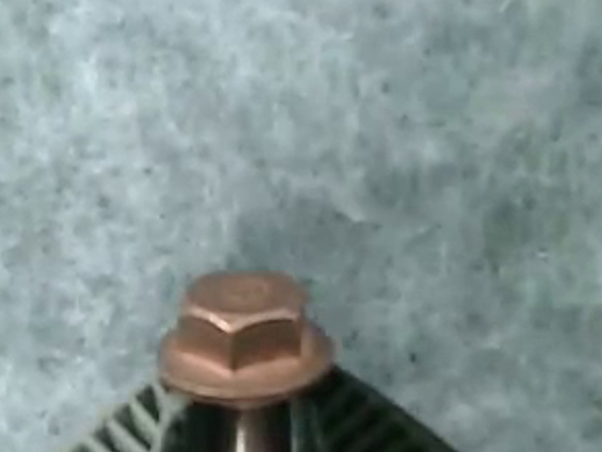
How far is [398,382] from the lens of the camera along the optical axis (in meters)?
0.127

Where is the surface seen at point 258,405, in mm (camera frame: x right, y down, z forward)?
(-5, 21, 108)

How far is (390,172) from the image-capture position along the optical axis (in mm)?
125

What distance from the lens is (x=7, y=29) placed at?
124 millimetres

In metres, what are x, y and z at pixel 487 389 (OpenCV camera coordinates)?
(0.026, 0.023, 0.127)

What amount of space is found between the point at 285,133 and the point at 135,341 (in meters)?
0.035

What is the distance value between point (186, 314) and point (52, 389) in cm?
3.1

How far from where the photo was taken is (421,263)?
0.126 m

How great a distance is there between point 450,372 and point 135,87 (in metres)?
0.057

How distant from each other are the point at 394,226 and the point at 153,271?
0.033 m

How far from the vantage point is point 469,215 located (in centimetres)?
12.5

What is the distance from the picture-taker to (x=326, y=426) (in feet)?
0.349

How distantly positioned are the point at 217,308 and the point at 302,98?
3.3 centimetres

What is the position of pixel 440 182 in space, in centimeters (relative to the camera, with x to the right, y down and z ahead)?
(1.9, -0.6, 12.5)

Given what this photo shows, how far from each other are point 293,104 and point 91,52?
2.7cm

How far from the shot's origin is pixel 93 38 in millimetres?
124

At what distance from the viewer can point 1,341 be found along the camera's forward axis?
0.127 meters

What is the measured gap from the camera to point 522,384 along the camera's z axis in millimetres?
127
